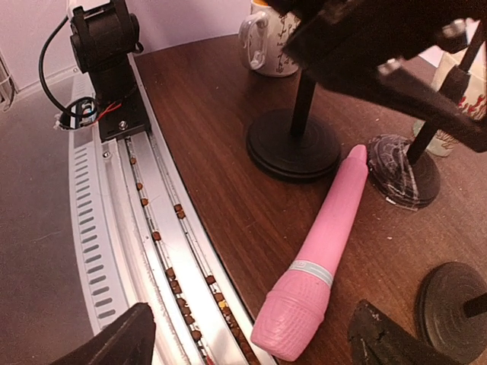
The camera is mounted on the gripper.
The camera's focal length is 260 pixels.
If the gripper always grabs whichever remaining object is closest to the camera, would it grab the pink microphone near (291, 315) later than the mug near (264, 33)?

No

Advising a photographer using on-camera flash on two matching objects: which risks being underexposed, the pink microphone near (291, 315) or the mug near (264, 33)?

The mug

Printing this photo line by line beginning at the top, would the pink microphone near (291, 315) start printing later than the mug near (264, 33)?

Yes

